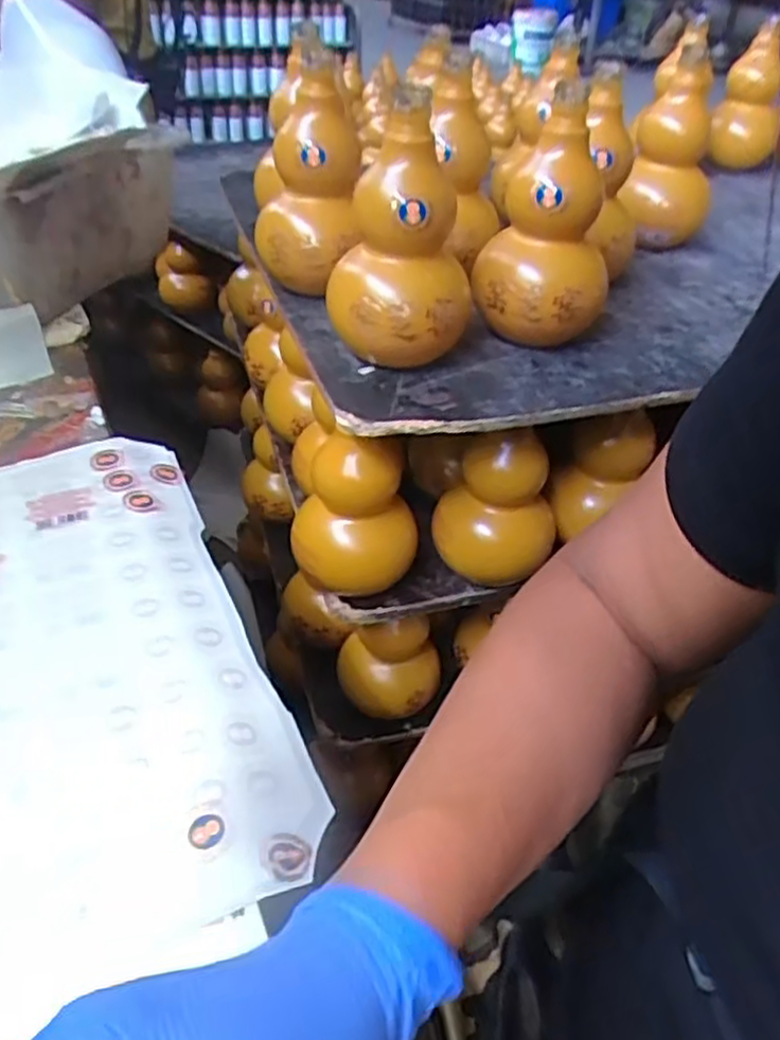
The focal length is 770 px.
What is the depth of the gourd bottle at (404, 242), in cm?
53.5
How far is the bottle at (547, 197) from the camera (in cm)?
56.8
